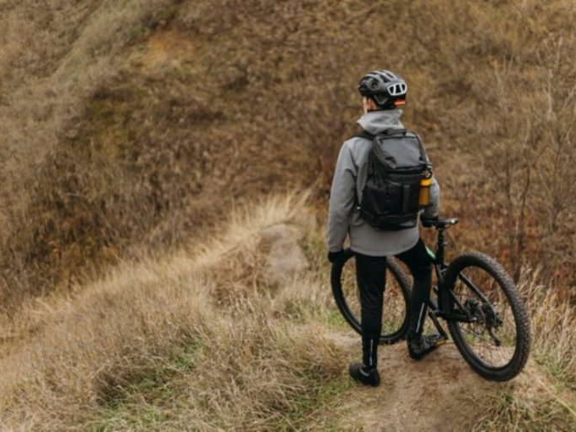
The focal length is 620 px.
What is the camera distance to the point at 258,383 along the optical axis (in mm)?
5265

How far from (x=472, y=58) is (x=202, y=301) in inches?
529

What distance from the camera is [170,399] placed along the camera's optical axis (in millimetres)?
5681

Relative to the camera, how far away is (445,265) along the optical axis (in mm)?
4945

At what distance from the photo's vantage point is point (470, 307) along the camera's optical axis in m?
4.71

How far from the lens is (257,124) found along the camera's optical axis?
61.9 feet

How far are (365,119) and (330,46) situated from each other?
53.9 feet

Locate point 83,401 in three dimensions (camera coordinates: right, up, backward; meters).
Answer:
(-1.95, -1.76, -5.87)

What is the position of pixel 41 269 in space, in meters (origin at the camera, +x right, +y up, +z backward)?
(-6.27, -1.37, -15.67)

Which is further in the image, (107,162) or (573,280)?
(107,162)

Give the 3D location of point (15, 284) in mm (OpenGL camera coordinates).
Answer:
(-6690, -1675, -15107)

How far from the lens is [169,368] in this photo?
603cm

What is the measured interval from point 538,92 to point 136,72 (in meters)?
12.5

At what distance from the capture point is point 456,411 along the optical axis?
15.2 ft

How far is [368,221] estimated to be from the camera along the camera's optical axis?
449cm

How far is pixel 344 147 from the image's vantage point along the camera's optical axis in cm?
445

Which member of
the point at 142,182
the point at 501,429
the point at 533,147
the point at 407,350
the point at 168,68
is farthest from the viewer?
the point at 168,68

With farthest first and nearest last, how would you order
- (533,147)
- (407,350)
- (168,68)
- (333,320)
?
(168,68) > (533,147) > (333,320) > (407,350)

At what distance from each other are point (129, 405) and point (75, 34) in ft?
66.2

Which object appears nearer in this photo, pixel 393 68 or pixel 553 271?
pixel 553 271

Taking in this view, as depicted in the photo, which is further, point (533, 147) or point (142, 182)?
point (142, 182)

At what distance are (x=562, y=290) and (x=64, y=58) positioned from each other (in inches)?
713

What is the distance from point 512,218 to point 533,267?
3.98 ft
